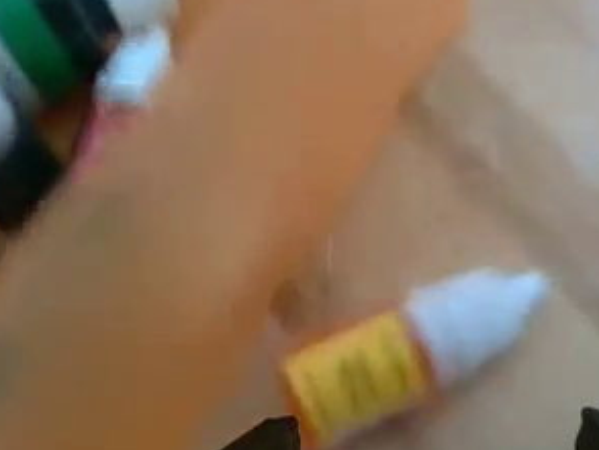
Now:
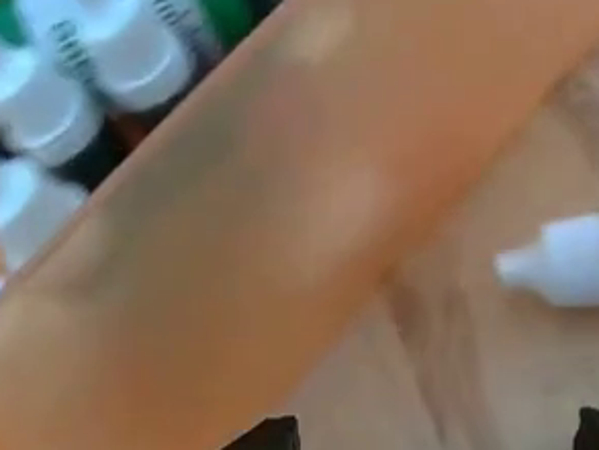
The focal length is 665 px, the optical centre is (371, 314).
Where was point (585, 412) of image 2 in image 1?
on the gripper
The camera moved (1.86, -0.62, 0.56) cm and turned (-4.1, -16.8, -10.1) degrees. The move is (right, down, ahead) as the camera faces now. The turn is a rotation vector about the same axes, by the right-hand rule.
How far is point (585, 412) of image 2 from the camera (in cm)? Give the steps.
Match in image 1: it moves with the camera, so can't triangulate
Depth ~ 10.4 cm
